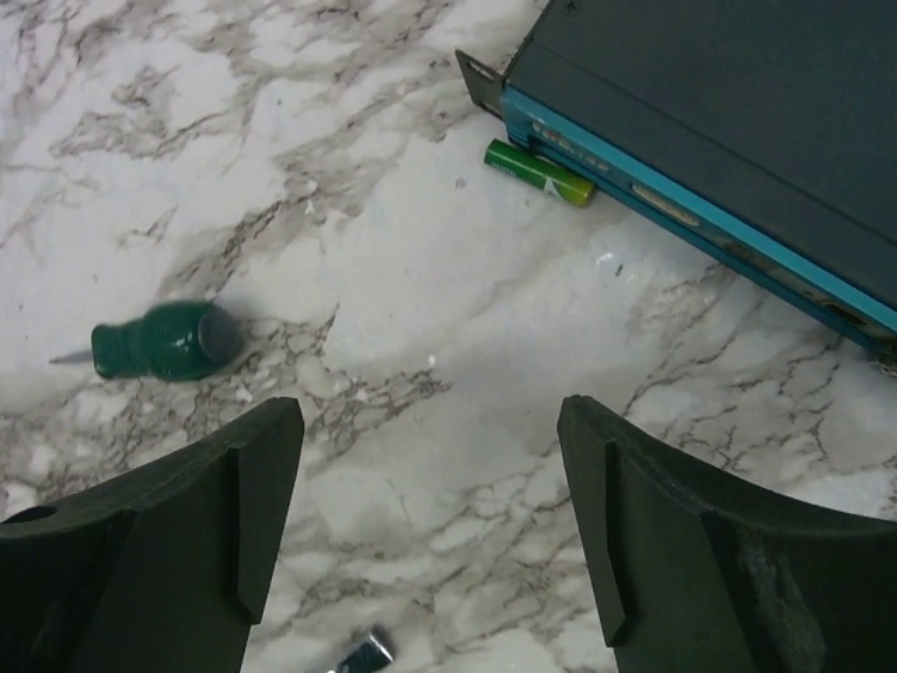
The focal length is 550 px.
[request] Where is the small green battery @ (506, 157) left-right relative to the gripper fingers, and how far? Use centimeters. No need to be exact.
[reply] That's 3 cm to the right.
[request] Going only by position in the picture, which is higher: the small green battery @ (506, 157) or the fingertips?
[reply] In the picture, the small green battery @ (506, 157) appears higher than the fingertips.
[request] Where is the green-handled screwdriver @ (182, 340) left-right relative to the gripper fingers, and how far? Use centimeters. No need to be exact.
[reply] That's 10 cm to the left.
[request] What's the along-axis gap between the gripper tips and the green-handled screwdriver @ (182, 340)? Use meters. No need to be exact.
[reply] Roughly 0.06 m ahead of the tips.
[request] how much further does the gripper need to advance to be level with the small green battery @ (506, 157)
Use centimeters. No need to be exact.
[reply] Around 11 cm to go.
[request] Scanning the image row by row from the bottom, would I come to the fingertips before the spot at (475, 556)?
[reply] No.
